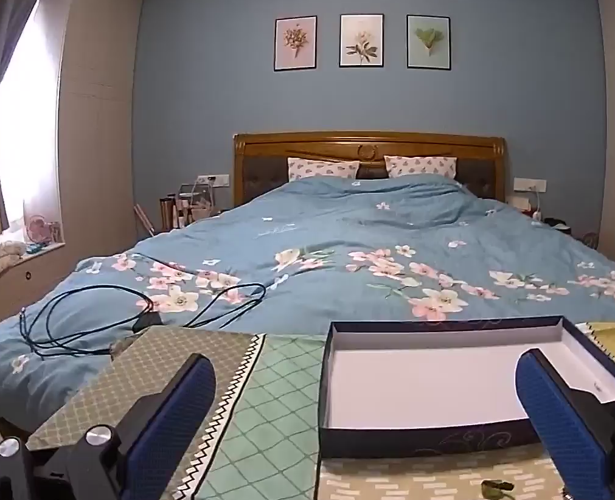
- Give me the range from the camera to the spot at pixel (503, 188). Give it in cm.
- about 217.7 centimetres
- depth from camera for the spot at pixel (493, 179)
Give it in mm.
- about 2166 millimetres
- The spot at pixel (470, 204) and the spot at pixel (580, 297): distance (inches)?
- about 48.4 inches
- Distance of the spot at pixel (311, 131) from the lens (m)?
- about 2.419 metres
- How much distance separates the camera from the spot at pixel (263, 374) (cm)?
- about 37.9 centimetres
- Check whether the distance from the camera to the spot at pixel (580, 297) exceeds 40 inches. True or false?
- false
